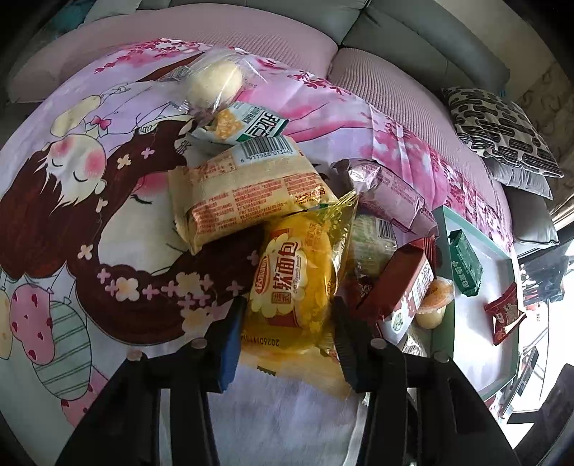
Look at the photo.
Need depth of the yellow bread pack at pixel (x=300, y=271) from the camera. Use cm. Roughly 10.5 cm.
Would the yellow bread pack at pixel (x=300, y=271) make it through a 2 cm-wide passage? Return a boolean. false
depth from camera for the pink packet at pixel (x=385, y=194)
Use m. 0.151 m from the camera.
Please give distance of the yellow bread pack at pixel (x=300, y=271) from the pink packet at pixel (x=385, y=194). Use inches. Looks like 3.8 in.
